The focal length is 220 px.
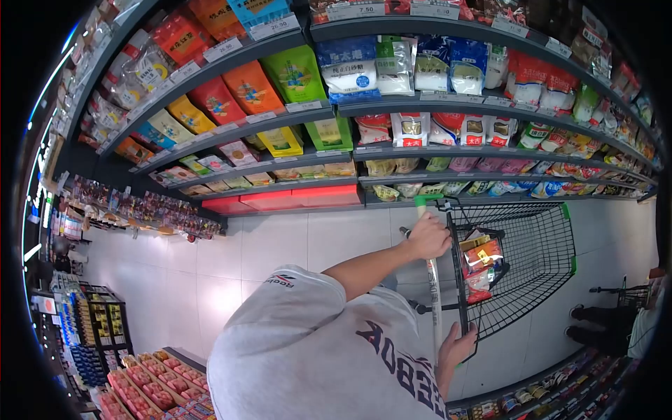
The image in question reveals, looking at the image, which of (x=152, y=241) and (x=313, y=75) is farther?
(x=152, y=241)

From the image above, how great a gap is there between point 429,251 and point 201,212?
1.550 metres

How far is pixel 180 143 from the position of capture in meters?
0.622

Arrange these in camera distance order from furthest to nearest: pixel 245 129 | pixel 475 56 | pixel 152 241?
1. pixel 152 241
2. pixel 245 129
3. pixel 475 56

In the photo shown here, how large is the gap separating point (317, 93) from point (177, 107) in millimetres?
469

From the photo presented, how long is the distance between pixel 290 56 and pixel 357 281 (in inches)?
21.39

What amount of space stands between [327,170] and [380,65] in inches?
25.04

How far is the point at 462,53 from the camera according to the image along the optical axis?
15.47 inches

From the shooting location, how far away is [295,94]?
0.527m

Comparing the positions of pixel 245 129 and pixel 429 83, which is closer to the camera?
pixel 429 83

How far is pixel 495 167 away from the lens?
0.942 m

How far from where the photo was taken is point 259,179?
1.105 m

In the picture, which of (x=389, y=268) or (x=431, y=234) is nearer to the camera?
(x=389, y=268)

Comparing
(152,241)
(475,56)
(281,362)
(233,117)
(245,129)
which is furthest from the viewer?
(152,241)

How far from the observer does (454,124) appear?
710 millimetres

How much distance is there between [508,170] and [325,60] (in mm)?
1090

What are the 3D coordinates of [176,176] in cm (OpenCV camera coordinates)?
(-93.8, -24.0, 92.5)

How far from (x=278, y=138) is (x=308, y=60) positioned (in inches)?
15.39

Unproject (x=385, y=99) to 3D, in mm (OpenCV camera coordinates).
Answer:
(118, -342, 539)

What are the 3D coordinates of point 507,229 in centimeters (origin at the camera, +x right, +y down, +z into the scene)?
(87.6, 5.4, 90.8)

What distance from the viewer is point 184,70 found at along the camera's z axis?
1.055 ft

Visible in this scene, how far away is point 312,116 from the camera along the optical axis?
59.3 centimetres

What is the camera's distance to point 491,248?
2.747ft
